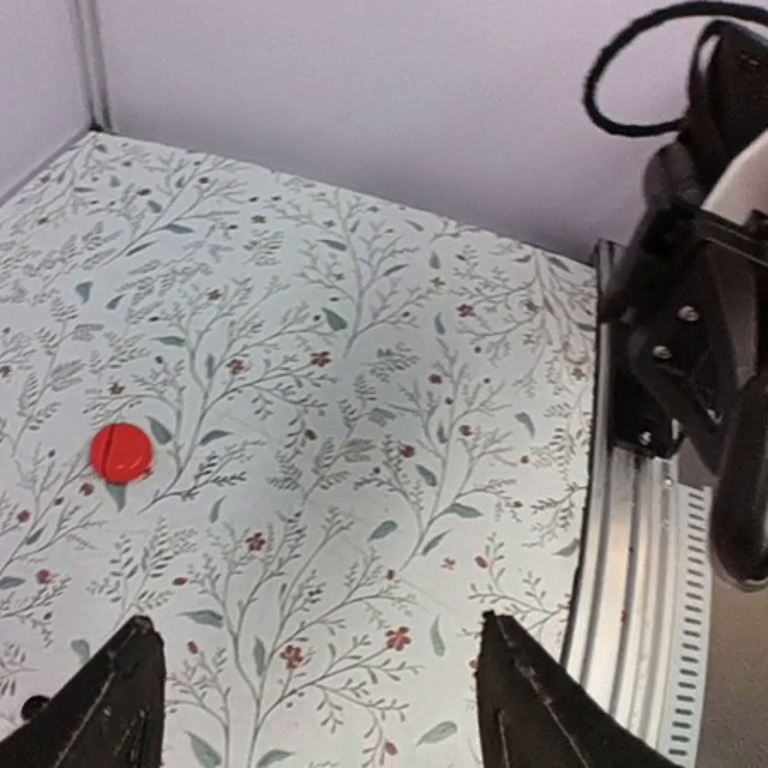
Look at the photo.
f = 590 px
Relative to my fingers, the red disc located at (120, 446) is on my left.
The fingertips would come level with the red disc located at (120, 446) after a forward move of 0.29m.
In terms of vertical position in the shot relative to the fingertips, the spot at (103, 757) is further down.
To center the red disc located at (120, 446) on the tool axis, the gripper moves 0.15m to the left and 0.16m down.
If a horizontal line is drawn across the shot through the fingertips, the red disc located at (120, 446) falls above it.
